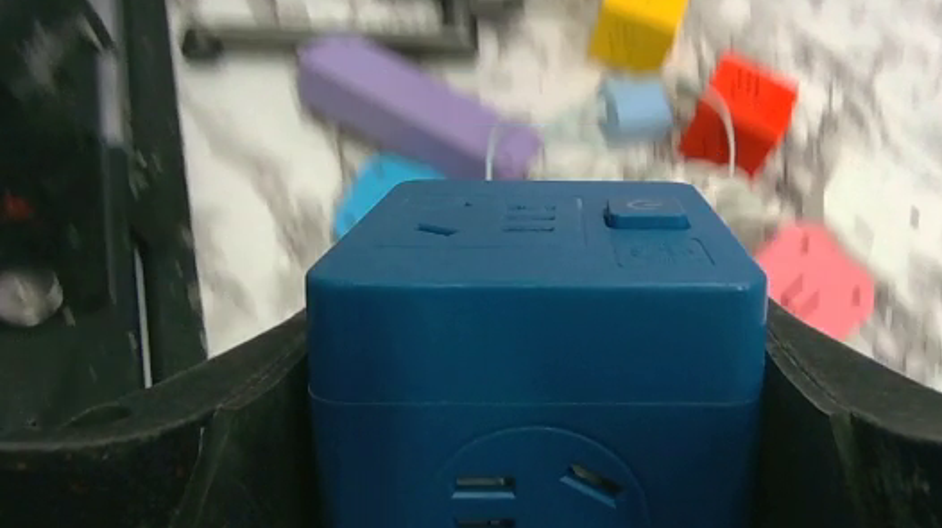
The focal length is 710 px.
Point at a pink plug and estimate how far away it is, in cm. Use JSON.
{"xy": [817, 281], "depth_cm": 38.1}
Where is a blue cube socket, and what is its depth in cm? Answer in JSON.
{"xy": [539, 349], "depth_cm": 8.4}
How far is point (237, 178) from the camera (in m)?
0.422
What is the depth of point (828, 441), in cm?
6.8
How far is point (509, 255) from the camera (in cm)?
9.3
